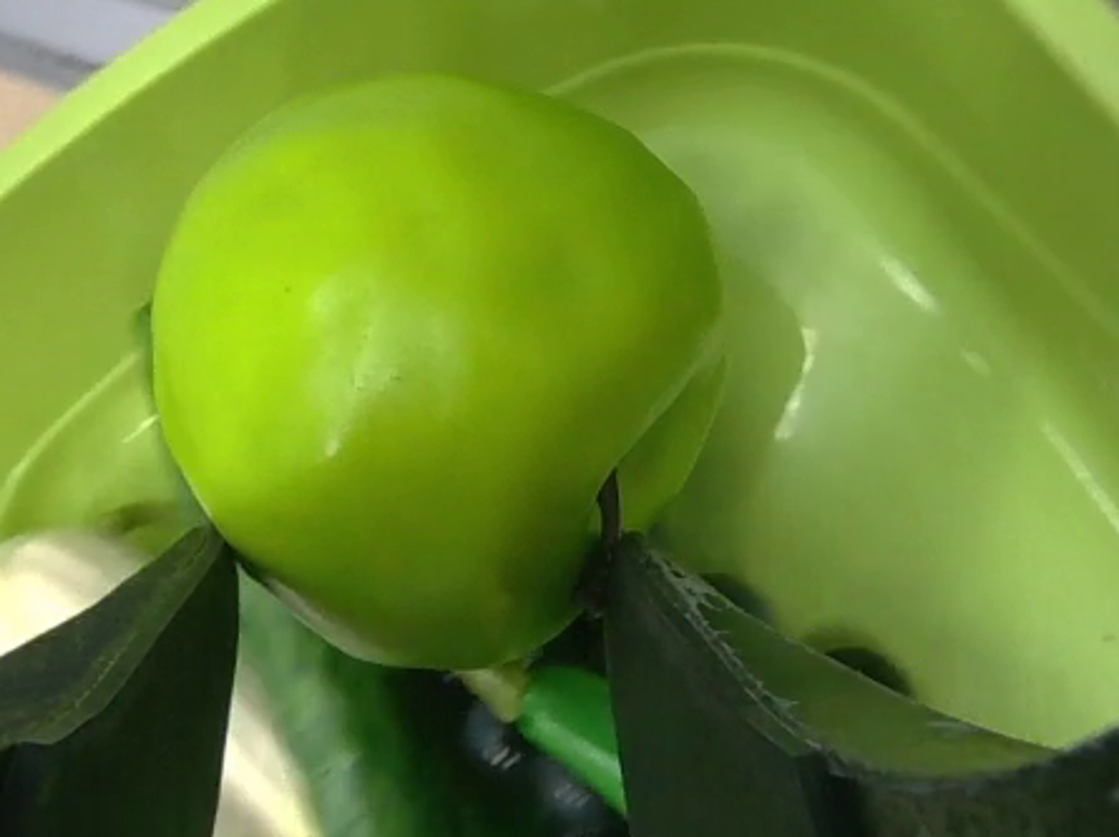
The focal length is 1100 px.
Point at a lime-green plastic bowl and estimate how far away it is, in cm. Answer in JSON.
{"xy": [1107, 483], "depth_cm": 18.7}
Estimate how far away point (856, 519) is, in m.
0.202
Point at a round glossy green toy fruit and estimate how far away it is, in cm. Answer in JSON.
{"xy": [433, 320], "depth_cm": 11.7}
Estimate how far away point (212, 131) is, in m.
0.196
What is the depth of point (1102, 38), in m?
0.129
